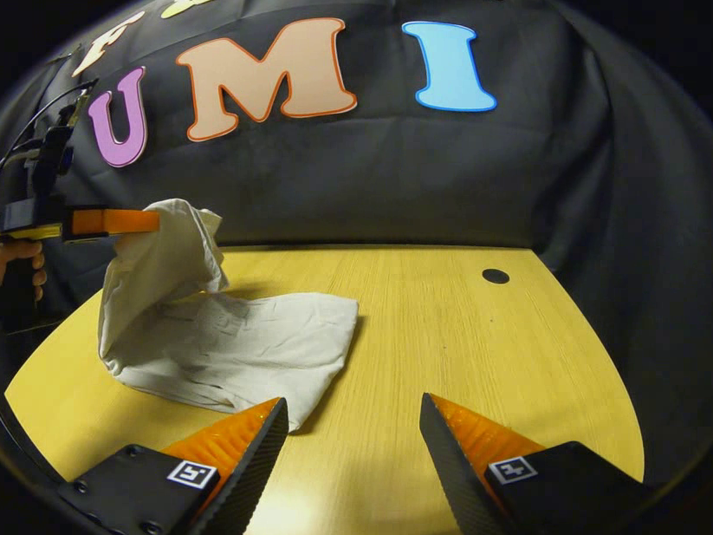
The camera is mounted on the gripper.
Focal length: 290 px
What depth would a depth sensor at the camera report for the trousers at <230, 350>?
Answer:
About 31.6 cm
the spot at pixel <233, 359> vs the spot at pixel <453, 441>, which is further away
Answer:
The spot at pixel <233, 359>
Is distance camera to the spot at pixel <279, 82> smaller than 20 cm?
Answer:
Nope
